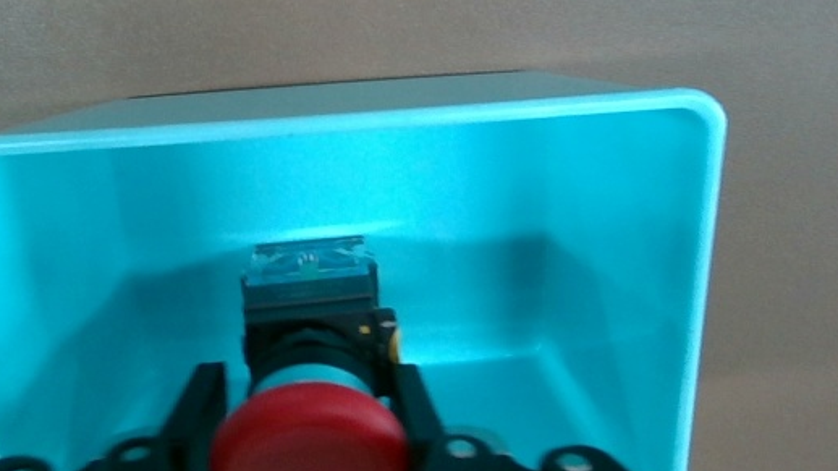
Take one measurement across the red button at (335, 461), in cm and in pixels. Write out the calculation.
Physical span ≈ 3.7 cm
Endpoints: (211, 461), (408, 461)
Span in pixels = 408 − 211 = 197 px
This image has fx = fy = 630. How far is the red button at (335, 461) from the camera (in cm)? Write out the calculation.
Distance from the camera = focal length × physical span / span in pixels = 630 × 3.7 / 197 = 11.8 cm
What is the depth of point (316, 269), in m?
0.157
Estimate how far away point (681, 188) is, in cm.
12.7
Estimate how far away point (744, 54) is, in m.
0.181
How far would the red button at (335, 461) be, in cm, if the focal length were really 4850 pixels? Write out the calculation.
Distance from the camera = focal length × physical span / span in pixels = 4850 × 3.7 / 197 = 91.1 cm
